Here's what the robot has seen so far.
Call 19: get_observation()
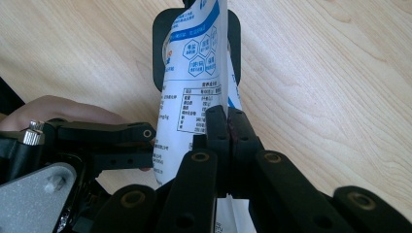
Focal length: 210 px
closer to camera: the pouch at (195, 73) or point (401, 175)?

The pouch at (195, 73)

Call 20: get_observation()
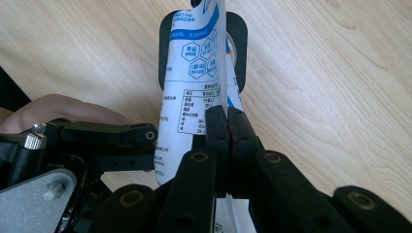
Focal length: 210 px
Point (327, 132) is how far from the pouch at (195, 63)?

21.6 centimeters

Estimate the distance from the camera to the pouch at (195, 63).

12.8 centimeters

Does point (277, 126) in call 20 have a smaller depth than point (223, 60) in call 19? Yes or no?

No

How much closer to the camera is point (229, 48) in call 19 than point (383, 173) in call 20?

9.5 centimeters

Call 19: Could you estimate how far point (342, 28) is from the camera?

25.1 centimeters

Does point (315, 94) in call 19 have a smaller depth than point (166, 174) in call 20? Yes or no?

No

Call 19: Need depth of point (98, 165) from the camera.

13.0 centimeters

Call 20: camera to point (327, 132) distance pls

26.3 centimeters

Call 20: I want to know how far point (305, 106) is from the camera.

26.0 centimeters

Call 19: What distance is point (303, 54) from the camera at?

25.3 centimeters

